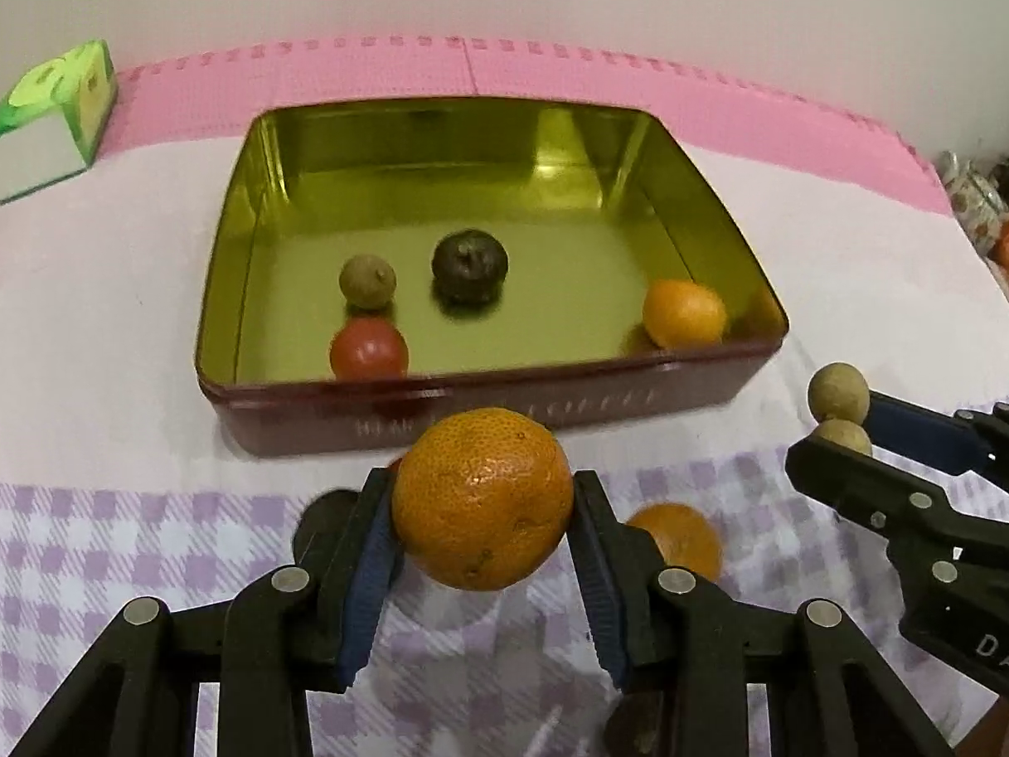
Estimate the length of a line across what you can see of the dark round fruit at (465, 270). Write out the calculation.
Real span: about 3.4 cm
Edge pixels: (432, 270), (507, 270)
Span in pixels = 507 - 432 = 75 px
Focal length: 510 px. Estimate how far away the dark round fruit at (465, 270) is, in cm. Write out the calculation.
Depth = focal length * real span / span in pixels = 510 * 3.4 / 75 = 23.1 cm
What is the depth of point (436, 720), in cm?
14.0
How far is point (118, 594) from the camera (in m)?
0.143
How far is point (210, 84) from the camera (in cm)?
34.4
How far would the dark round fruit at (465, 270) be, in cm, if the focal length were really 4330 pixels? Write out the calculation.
Depth = focal length * real span / span in pixels = 4330 * 3.4 / 75 = 196.3 cm
